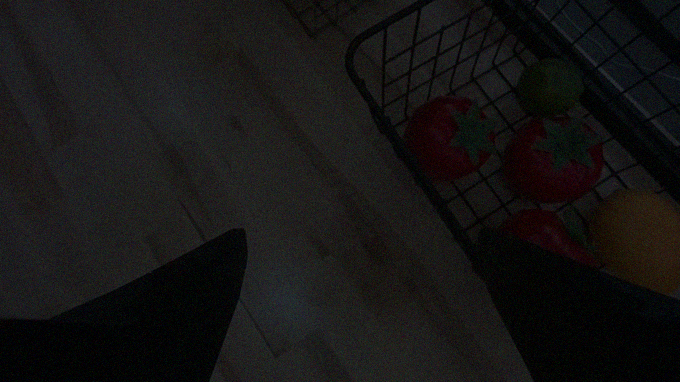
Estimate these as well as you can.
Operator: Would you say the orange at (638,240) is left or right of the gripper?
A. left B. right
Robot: B
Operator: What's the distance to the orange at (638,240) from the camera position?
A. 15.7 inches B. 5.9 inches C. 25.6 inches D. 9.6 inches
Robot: D
